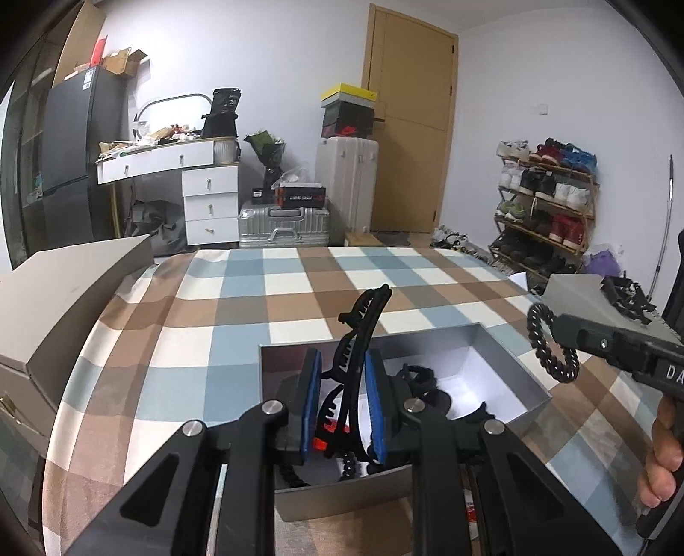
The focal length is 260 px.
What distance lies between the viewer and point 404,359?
0.198 m

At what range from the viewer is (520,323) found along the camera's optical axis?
33.2 centimetres

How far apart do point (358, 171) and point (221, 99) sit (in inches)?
37.00

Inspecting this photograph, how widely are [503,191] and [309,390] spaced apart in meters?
1.854

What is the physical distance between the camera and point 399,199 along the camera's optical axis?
2.143 metres

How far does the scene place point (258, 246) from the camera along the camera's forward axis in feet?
4.254

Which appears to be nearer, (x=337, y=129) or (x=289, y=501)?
(x=289, y=501)

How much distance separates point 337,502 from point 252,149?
1942 mm

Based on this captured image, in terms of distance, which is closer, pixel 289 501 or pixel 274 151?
pixel 289 501

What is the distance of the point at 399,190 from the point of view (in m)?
2.102

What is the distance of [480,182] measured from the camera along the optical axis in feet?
5.827

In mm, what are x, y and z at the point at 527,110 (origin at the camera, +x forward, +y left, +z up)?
(1146, -1286, 1259)

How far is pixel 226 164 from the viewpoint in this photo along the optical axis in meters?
1.262

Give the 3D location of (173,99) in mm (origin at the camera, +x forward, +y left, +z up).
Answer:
(1166, 1172, 1336)

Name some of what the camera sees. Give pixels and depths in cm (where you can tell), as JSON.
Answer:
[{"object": "grey lid", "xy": [586, 295]}, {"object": "open grey box", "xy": [492, 355], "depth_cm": 19.1}, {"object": "checked desk", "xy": [180, 342], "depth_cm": 23.4}]

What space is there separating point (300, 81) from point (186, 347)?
1.983m

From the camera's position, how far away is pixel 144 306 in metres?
0.275

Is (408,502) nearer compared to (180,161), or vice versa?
(408,502)
